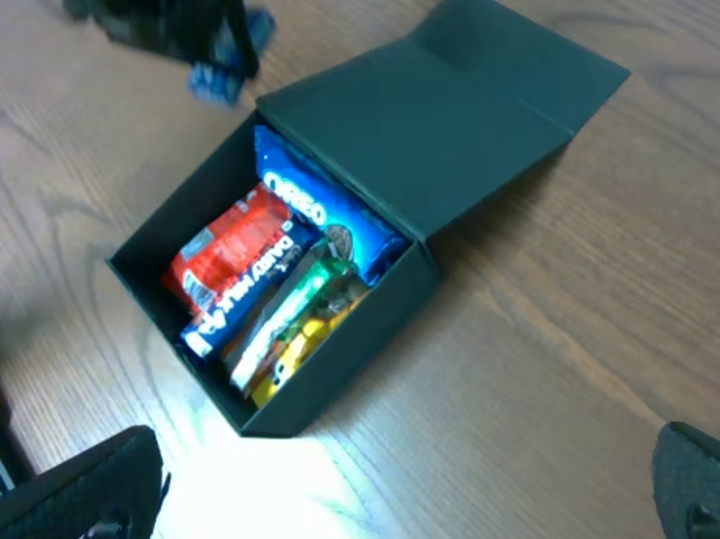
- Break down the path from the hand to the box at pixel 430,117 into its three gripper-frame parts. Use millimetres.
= right: 23, up: 17 and forward: 372
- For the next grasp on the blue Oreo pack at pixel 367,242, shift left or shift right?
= left
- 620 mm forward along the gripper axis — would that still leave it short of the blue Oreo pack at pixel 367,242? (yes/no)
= no
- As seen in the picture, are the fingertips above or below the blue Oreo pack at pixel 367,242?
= below
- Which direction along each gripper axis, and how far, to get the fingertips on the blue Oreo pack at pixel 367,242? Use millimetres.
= left: 24, down: 55 and forward: 264
